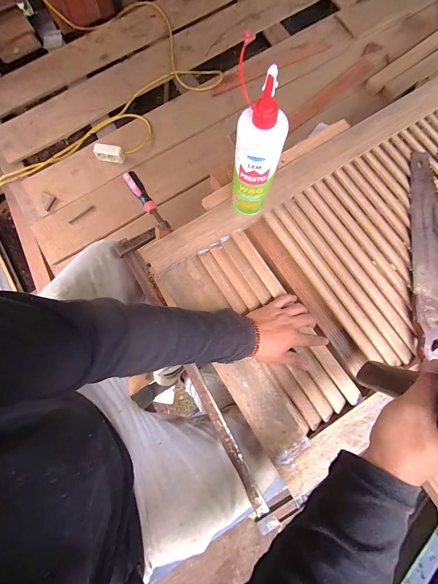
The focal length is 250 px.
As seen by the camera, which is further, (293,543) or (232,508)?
(232,508)

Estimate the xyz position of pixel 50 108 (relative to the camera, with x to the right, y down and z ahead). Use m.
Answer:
(-0.719, -0.782, 1.082)

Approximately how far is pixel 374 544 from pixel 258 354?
237 millimetres

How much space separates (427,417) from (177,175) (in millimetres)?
1061

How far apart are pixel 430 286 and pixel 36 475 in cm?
62.0

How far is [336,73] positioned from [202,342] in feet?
4.524

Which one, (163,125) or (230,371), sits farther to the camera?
(163,125)

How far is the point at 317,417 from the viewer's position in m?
0.437

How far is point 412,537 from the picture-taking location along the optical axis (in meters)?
1.072

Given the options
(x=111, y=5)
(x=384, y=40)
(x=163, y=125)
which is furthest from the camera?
(x=111, y=5)

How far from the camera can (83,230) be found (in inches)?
39.00

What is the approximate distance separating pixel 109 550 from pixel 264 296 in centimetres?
41.0

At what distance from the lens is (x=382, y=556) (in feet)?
0.726

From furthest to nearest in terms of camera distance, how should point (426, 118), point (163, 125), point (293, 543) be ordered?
1. point (163, 125)
2. point (426, 118)
3. point (293, 543)

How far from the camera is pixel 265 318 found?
0.437 metres

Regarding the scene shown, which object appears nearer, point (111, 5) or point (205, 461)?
point (205, 461)

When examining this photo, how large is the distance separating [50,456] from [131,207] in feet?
2.972

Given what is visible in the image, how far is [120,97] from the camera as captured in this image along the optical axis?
1.055 m

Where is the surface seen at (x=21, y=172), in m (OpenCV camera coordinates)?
(-0.806, -0.486, 1.032)

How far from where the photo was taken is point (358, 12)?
3.900 feet

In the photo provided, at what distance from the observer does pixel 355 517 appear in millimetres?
237

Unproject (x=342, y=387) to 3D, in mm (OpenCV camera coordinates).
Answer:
(214, 166, 440)

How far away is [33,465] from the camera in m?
0.216
